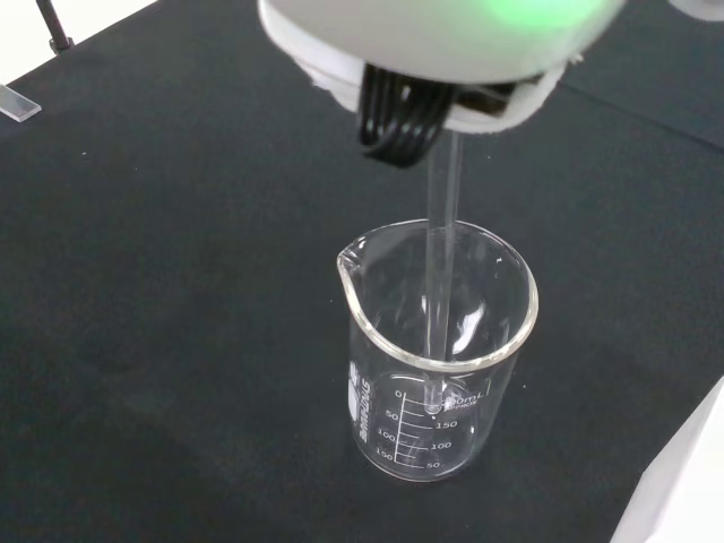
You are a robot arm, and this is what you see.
Depth comparison between the spot at pixel column 673, row 113 and the rod near column 440, row 283: which is farther? Return JSON.
Answer:
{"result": "spot at pixel column 673, row 113"}
Of the spot at pixel column 265, row 208 and the spot at pixel column 460, row 278, which one is farther from the camera? Return JSON.
Answer:
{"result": "spot at pixel column 265, row 208"}
How far is the spot at pixel column 460, row 278 away from the rod near column 440, row 283? In centimetres, please. Return JSON.
Answer:
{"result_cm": 0.9}
